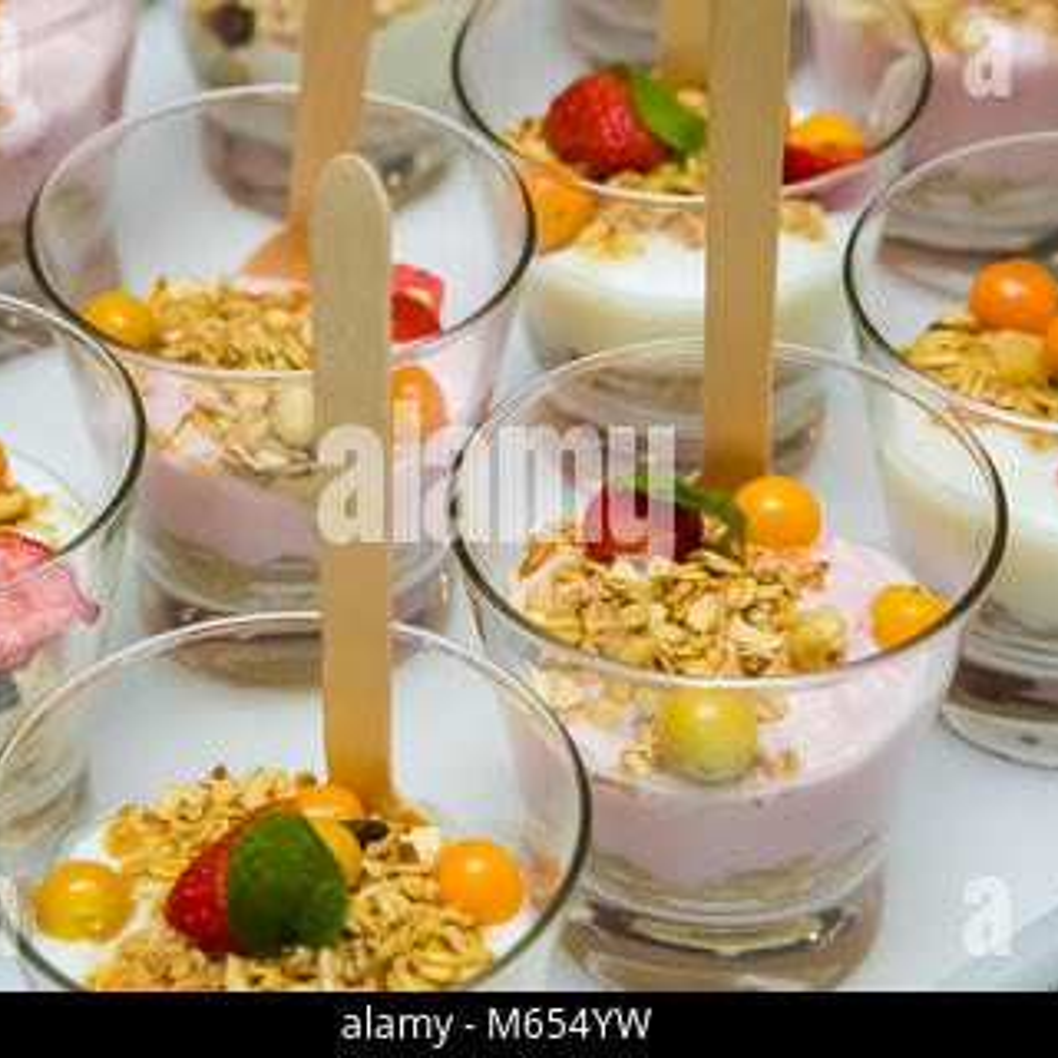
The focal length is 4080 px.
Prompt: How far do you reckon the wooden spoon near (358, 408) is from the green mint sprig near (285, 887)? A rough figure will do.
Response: 66 mm

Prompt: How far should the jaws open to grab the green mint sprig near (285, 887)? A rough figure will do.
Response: 16 mm

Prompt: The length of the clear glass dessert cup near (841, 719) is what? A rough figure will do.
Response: 96 mm

